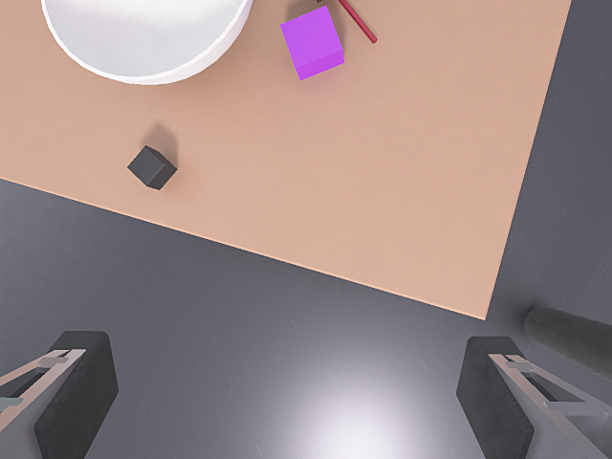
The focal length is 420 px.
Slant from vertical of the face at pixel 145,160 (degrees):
90
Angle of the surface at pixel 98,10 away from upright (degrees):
42
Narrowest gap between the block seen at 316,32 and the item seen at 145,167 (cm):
13
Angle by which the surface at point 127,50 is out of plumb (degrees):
51
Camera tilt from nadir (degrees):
10
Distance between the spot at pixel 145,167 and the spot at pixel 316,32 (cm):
18
